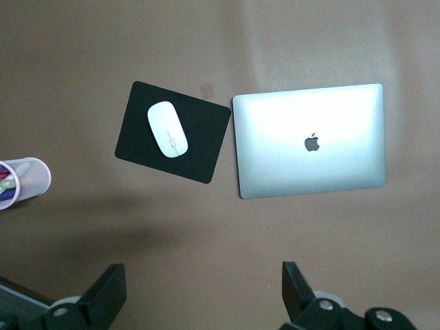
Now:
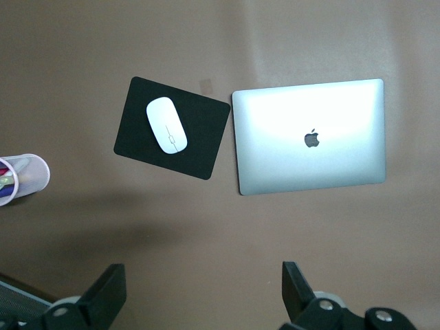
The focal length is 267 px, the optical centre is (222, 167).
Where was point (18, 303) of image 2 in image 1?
[18, 307]
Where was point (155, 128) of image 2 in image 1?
[156, 132]
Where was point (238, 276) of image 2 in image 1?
[239, 280]
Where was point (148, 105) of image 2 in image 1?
[149, 109]
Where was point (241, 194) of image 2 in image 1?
[242, 197]
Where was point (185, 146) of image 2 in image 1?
[186, 150]
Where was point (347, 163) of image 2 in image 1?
[347, 167]
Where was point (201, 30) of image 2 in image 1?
[202, 35]
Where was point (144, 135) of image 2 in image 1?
[145, 139]
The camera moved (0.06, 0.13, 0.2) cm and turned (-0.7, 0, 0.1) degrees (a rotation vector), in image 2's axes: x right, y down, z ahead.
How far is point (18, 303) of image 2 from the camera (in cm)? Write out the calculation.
In image 1: (18, 307)
Lens distortion: small
With the camera's turn undone = (18, 307) rotated by (0.7, 0, -0.1) degrees = (20, 303)
Shift in x = 20 − 18 = 2 px, too small to triangulate
Estimated depth ≈ 53.2 cm
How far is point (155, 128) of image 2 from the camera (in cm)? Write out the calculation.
In image 1: (156, 132)
Lens distortion: small
With the camera's turn undone = (156, 132) rotated by (0.7, 0, -0.1) degrees = (156, 129)
Shift in x = 156 − 155 = 1 px, too small to triangulate
Estimated depth ≈ 51.4 cm
